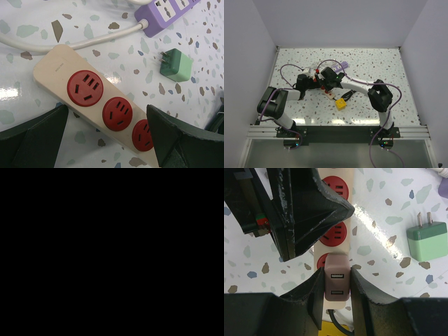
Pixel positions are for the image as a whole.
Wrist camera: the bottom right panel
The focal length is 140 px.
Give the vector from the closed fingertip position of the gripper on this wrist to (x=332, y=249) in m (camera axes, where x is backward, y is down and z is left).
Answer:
(-0.026, -0.024, 0.007)

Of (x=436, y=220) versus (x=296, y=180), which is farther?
(x=436, y=220)

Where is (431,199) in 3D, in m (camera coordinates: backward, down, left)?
(-0.184, -0.073, -0.127)

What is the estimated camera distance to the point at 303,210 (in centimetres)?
9.3

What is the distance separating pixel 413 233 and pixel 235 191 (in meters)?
0.18

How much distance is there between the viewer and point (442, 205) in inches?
7.32

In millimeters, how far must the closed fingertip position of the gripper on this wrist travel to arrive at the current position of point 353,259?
64

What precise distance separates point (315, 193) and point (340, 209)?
4.3 cm

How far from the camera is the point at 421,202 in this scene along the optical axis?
7.30 inches

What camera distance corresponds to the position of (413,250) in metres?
0.19

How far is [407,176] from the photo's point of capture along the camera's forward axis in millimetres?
178

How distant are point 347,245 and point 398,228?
8.2 centimetres

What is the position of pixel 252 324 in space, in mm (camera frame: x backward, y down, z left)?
(-30, 16, 19)

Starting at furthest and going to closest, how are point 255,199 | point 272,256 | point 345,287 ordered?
point 272,256 > point 345,287 > point 255,199

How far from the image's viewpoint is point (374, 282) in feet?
0.71

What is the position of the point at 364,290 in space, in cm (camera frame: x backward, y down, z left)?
(-8.4, 2.2, -1.5)

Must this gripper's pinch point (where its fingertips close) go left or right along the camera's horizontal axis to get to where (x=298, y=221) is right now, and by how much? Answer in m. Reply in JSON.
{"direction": "left", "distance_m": 0.028}

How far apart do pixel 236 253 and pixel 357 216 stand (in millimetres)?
192

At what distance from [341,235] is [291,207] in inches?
4.22

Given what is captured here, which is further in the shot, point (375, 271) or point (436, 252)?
point (375, 271)

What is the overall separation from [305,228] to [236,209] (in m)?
0.04

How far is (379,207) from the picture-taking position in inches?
7.42

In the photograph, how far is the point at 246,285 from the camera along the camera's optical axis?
223 millimetres

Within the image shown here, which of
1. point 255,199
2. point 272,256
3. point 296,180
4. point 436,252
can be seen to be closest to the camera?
point 296,180

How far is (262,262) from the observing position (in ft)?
0.70

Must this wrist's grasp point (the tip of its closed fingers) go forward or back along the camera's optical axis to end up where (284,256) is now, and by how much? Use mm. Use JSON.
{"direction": "back", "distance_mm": 47}

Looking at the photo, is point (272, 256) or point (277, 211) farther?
point (272, 256)
